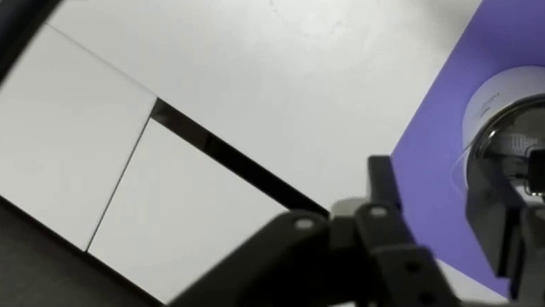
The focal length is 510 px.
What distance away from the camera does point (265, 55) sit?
1.272ft

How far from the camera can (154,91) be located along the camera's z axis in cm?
42.9

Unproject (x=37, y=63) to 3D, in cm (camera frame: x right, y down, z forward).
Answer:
(-19.5, -7.7, 45.8)

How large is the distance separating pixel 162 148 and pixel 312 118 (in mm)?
135

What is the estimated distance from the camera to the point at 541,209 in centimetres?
12.2

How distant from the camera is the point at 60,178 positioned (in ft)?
1.607

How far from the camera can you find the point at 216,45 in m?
0.398

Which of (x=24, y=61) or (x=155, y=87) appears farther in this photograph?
(x=24, y=61)

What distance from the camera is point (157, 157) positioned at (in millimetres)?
449

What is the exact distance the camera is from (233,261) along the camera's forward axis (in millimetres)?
109

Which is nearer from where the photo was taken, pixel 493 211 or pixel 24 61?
pixel 493 211

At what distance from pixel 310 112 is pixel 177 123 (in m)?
0.116

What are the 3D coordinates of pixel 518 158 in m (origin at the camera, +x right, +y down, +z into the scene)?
(0.127, 0.003, 0.250)

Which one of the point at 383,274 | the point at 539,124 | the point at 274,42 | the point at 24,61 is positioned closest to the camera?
the point at 383,274

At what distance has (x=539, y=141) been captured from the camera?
248mm

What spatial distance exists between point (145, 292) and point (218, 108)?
20.5 cm

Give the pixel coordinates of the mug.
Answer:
(513, 86)

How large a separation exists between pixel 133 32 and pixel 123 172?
0.404 ft
